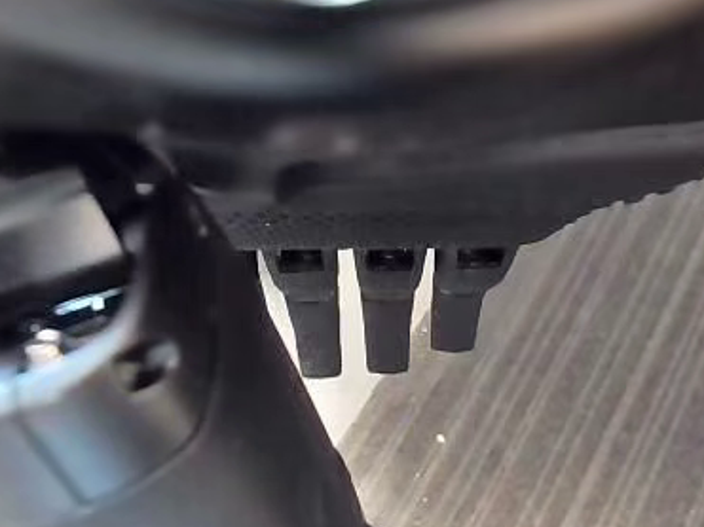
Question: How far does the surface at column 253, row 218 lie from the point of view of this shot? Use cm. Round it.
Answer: 8 cm.

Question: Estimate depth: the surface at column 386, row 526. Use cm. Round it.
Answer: 53 cm.

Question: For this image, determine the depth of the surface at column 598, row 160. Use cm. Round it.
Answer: 6 cm.

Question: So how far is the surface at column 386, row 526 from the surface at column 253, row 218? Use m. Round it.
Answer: 0.52 m.

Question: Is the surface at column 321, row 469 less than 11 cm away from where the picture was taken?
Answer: Yes.

